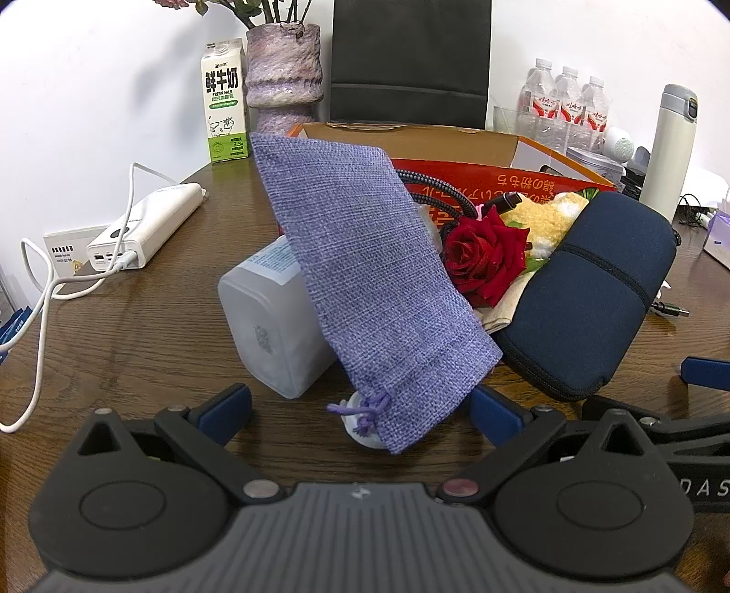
Depth of the orange cardboard box @ (456, 142) from the viewer? Measure in centimeters. Format: JSON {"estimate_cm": 42.6}
which is nearer, the milk carton @ (226, 101) or the purple cloth pouch @ (369, 283)
Format: JSON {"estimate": "purple cloth pouch"}
How far away does the navy zip case @ (588, 297) sit from the point where this was shot? Measure in centimeters. Format: JSON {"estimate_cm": 15.3}
Depth reading at the spot at (335, 60)? Measure in centimeters. Format: JSON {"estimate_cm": 43.4}
